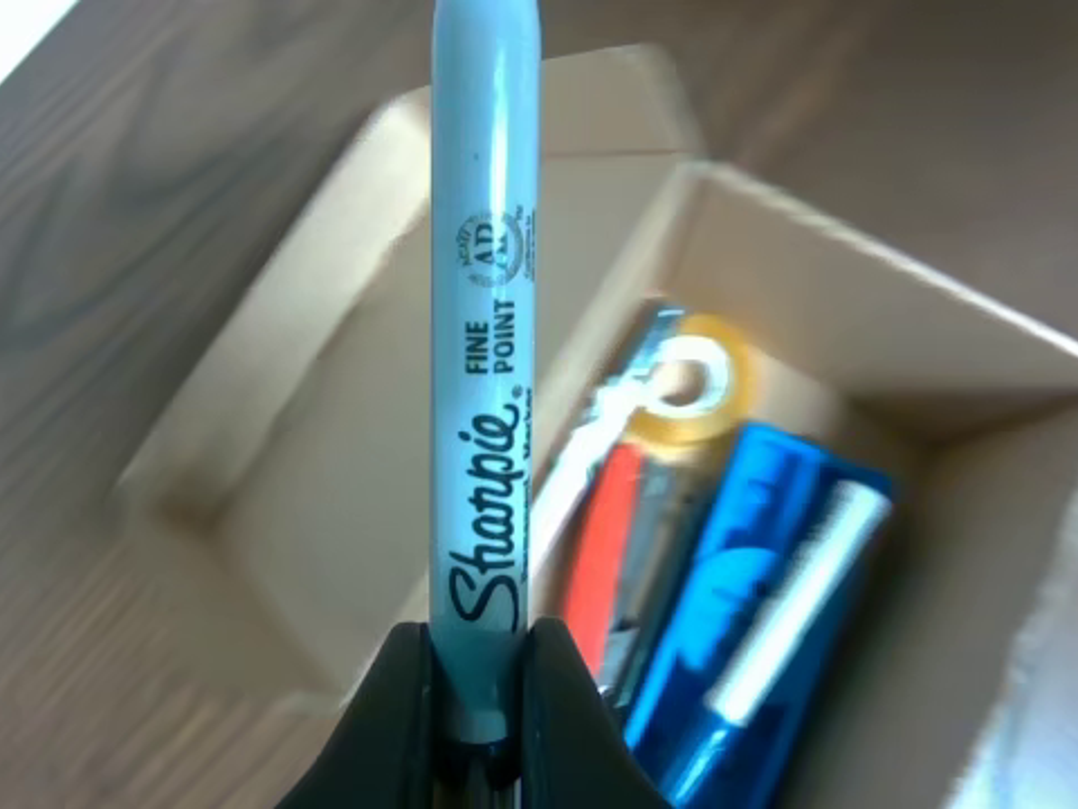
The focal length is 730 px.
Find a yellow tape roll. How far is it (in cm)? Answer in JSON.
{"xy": [697, 403], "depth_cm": 29.2}
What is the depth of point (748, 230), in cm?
23.6
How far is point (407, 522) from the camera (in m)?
0.220
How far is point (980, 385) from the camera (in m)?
0.235
